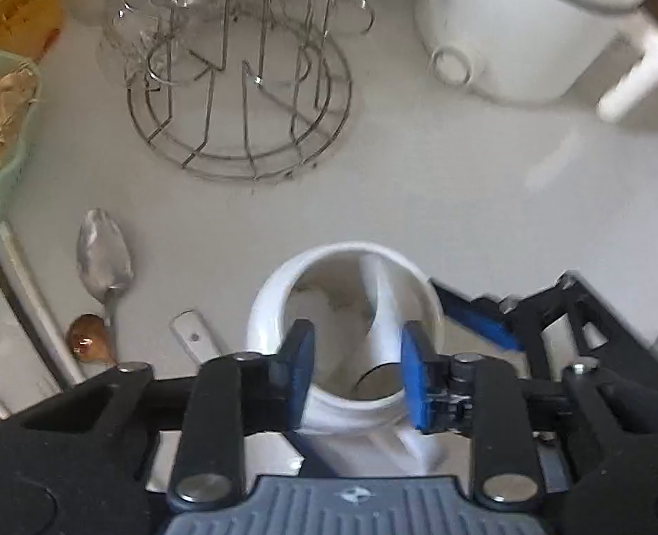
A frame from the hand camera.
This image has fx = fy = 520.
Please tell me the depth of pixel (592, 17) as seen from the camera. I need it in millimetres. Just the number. 299
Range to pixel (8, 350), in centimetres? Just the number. 29.0
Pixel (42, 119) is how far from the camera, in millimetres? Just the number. 340
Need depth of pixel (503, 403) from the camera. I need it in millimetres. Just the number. 85
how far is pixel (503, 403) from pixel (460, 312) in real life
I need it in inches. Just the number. 5.9
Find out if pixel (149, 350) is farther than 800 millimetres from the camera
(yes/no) No
